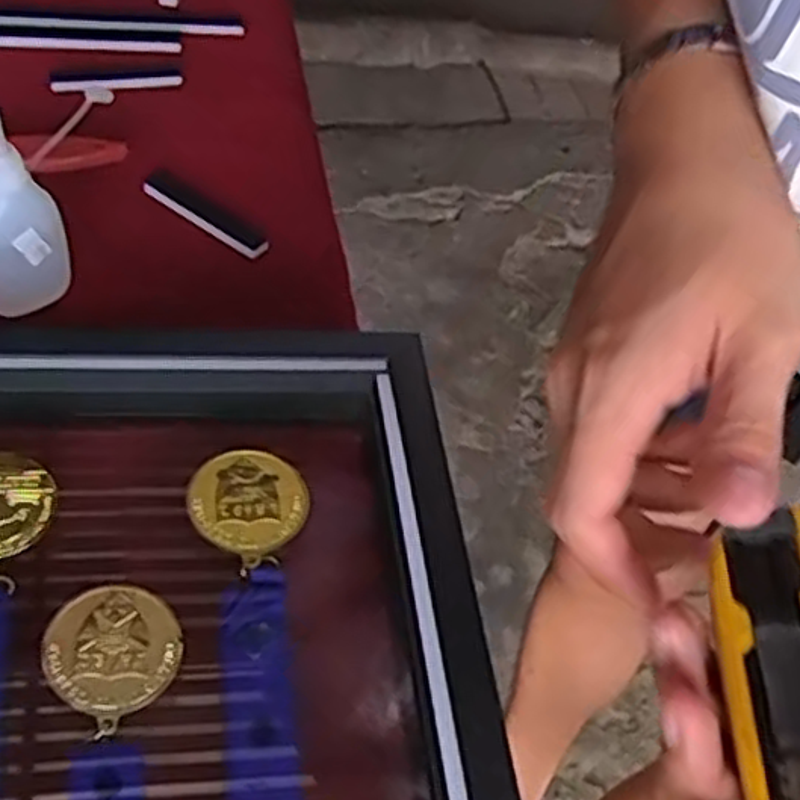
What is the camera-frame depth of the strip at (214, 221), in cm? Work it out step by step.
Edge pixels: (147, 177), (266, 252)
True span parallel to the image plane ≈ 7.9 cm
Span in the image = √((266 − 147)² + (252 − 177)²) = 141 px
Focal length ≈ 950 px
Distance from the camera = focal length × true span / span in the image = 950 × 7.9 / 141 = 53.2 cm
